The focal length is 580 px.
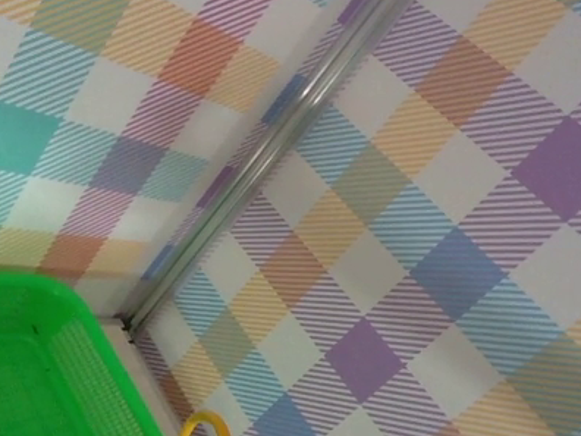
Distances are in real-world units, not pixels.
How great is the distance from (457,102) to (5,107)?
0.551m

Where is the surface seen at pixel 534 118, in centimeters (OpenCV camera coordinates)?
(28.8, -11.7, 72.8)

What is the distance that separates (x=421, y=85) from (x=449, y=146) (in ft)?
0.309

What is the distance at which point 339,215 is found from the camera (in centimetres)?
85.7

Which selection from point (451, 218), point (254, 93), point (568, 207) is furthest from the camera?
point (254, 93)

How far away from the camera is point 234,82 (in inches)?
31.22

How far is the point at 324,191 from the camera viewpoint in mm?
875

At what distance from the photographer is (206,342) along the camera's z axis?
0.964m

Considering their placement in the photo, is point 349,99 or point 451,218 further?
point 349,99

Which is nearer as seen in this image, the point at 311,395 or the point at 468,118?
the point at 468,118

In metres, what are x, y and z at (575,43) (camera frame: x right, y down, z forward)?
(0.325, -0.199, 0.715)

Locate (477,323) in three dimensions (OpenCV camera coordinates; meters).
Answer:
(0.230, 0.132, 0.734)

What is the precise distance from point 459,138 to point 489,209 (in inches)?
3.94

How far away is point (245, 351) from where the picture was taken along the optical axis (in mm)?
919

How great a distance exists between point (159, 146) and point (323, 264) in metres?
0.294

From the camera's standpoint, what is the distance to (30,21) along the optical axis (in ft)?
1.820

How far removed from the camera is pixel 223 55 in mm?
744

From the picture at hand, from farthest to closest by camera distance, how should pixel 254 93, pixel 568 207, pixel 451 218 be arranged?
pixel 254 93 → pixel 451 218 → pixel 568 207

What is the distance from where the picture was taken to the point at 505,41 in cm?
75.7

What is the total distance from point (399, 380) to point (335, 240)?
218 mm

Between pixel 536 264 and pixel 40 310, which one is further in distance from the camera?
pixel 40 310

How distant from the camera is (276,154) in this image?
90.6cm

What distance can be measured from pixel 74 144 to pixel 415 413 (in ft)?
1.828
